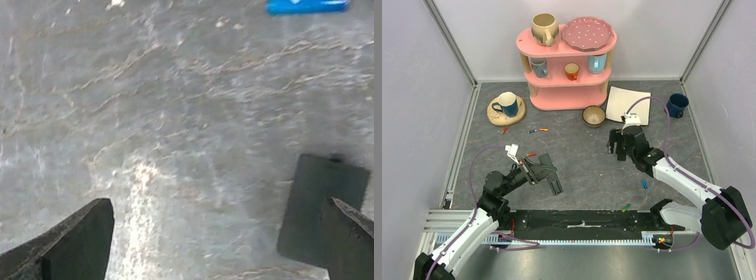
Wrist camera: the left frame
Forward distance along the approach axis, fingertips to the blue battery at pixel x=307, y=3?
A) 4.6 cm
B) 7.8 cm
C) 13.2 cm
C
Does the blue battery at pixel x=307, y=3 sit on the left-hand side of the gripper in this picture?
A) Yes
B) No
B
